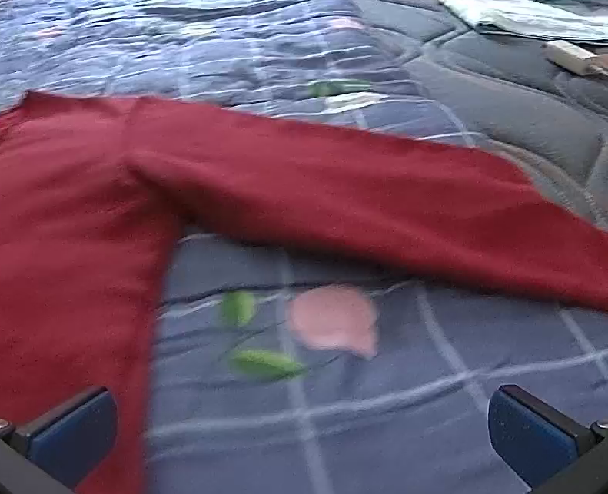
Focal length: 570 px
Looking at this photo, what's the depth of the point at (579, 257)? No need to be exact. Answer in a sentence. The z-distance from the camera to the point at (579, 257) is 29 cm.
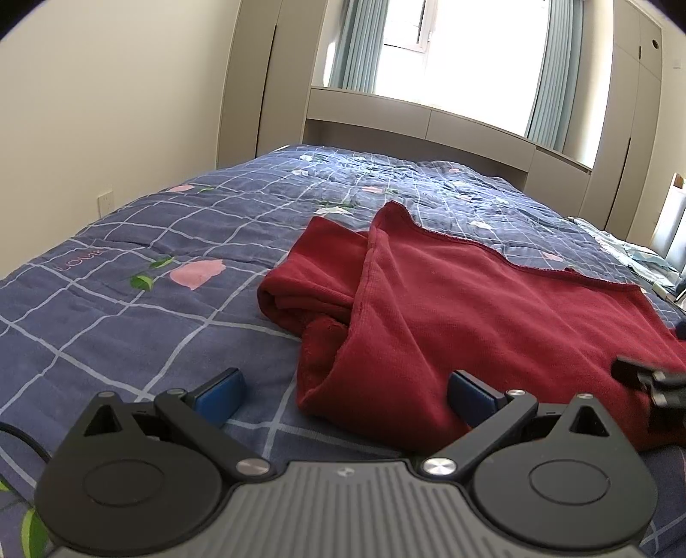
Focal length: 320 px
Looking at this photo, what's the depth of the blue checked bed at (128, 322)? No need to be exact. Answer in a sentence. The z-distance from the camera to the blue checked bed at (128, 322) is 16 cm.
